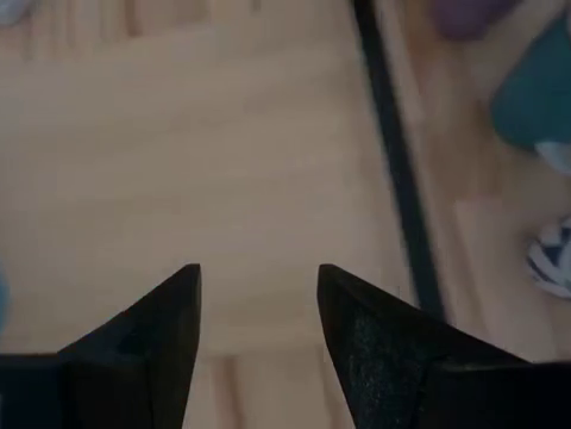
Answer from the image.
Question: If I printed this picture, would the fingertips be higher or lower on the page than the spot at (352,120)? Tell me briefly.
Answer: In the picture, the fingertips appear lower than the spot at (352,120).

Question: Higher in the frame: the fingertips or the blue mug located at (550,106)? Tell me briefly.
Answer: The blue mug located at (550,106) is higher in the frame.

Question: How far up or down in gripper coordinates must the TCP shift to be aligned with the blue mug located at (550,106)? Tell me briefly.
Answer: You'd move 1.5 in up.

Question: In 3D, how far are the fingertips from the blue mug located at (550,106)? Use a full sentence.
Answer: The blue mug located at (550,106) lies roughly 11.4 in from the fingertips.

